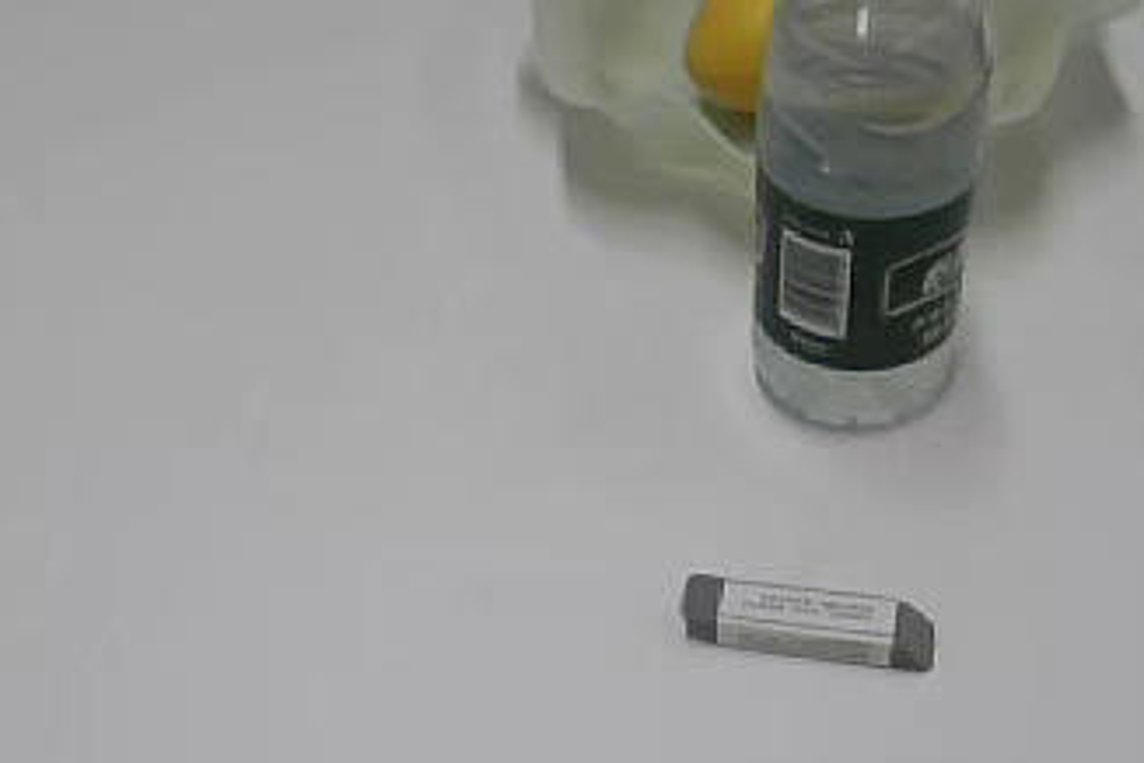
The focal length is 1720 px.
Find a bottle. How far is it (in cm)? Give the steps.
Position in the image: (876, 64)
Endpoints: (763, 93), (983, 107)
Span in pixels = sqrt((983 - 763)^2 + (107 - 93)^2) = 220 px
Real span: about 5.4 cm
Distance = focal length * real span / span in pixels = 1720 * 5.4 / 220 = 42.2 cm
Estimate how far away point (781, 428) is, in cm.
49.3
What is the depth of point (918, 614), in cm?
43.8
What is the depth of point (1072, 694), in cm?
43.0
